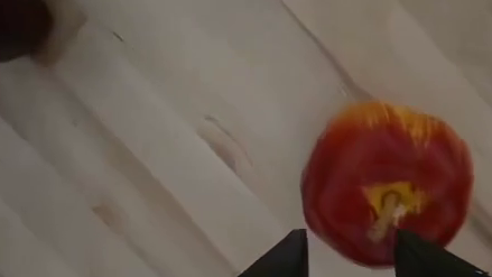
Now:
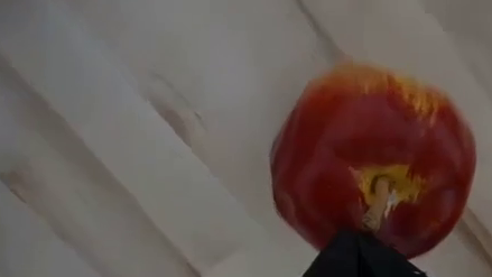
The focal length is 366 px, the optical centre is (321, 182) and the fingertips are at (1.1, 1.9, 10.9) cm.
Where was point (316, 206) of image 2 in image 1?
[337, 220]
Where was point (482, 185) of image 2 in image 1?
out of view
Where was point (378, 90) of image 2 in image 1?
[380, 122]
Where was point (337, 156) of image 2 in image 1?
[350, 179]
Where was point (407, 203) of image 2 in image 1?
[412, 213]
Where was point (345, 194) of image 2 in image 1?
[359, 209]
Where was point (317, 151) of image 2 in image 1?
[334, 176]
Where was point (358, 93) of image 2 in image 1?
[363, 126]
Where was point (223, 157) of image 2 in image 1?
[265, 183]
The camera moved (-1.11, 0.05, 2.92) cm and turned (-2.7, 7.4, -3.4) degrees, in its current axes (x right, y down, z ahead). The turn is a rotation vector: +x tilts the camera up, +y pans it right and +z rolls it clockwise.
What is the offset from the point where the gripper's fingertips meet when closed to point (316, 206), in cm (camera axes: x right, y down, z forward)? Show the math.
Same point in image 1: (337, 220)
Lens distortion: small
Corrected for the turn = (337, 220) rotated by (2.7, -7.4, 3.4) degrees = (288, 202)
Disparity in x = 288 - 316 = -28 px
Pixels from centre = 288 - 321 = -33 px
Depth = (focal length * move right - pixels from centre * move ahead) / disparity = (366 * (-1.11) - (-33) * 2.92) / (-28) = (-406.26 - (-96.36)) / (-28) = -309.9 / (-28) = 11.1 cm
Right of the camera = (x - centre x) * depth / focal length = (316 - 321) * 11.1 / 366 = -0.2 cm
Down from the camera = (y - centre y) * depth / focal length = (206 - 182) * 11.1 / 366 = 0.7 cm
From the fingertips = (right, down, depth) - fingertips = (-0.2, 0.7, 11.1) - (1.1, 1.9, 10.9) = (-1.3, -1.2, 0.2) cm
Between the fingers? maybe
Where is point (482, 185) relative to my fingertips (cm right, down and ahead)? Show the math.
Same point in image 1: out of view, so can't triangulate
Estimated depth ~ 20.0 cm
Right of the camera = (x - centre x) * depth / focal length = (482 - 321) * 20.0 / 366 = 8.8 cm
Down from the camera = (y - centre y) * depth / focal length = (185 - 182) * 20.0 / 366 = 0.2 cm
From the fingertips = (right, down, depth) - fingertips = (8.8, 0.2, 20.0) - (1.1, 1.9, 10.9) = (7.7, -1.7, 9.1) cm
Between the fingers? no
